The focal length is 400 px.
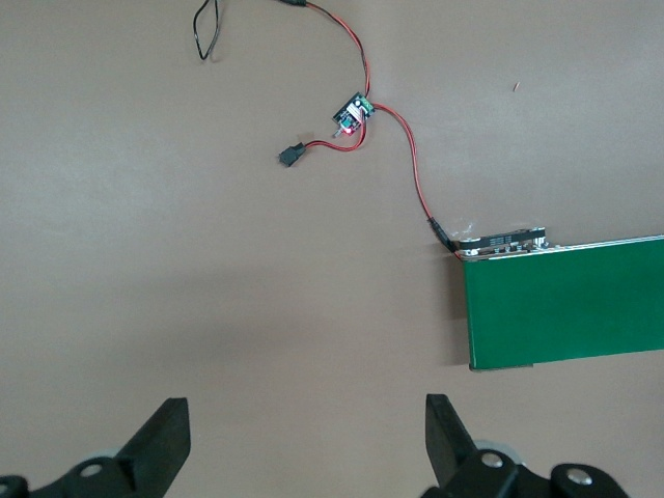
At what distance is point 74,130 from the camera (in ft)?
1.866

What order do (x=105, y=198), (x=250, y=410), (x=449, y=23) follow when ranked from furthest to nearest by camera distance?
(x=250, y=410) → (x=105, y=198) → (x=449, y=23)

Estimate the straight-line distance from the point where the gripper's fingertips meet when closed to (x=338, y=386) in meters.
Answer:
0.474

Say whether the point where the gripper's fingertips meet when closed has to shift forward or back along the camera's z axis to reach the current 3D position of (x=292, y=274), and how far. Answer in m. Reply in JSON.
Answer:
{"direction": "forward", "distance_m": 0.429}

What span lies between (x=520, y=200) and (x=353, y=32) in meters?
0.329

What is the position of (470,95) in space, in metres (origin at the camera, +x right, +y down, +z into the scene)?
(0.186, -0.217, 0.551)

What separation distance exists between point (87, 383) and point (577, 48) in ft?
2.842

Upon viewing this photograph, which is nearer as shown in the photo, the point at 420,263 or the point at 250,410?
the point at 420,263

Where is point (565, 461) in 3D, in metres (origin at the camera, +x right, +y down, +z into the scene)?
(0.362, 0.326, 0.625)

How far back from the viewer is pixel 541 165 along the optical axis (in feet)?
1.844

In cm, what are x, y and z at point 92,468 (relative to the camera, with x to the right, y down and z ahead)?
(-6.3, 5.5, 10.3)

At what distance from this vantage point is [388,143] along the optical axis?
0.563 m

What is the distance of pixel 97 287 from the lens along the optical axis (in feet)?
1.975

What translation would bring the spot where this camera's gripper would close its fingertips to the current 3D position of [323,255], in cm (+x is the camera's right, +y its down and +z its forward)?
(-0.7, -5.9, 42.4)

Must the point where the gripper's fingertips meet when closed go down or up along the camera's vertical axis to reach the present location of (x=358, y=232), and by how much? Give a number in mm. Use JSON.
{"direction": "up", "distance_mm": 92}

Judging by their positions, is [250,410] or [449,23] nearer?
[449,23]

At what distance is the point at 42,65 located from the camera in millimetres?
557

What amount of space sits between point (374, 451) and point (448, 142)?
19.01 inches

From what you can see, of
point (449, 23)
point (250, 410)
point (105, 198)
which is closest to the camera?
point (449, 23)

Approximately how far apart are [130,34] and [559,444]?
2.869ft

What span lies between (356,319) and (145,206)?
0.350 metres

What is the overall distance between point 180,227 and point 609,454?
74.4cm

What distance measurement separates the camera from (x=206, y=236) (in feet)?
1.927

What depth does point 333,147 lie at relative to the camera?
56.5 cm

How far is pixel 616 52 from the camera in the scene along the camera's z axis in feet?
1.764

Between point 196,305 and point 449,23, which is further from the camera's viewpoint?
point 196,305

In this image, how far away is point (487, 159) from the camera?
1.846 feet
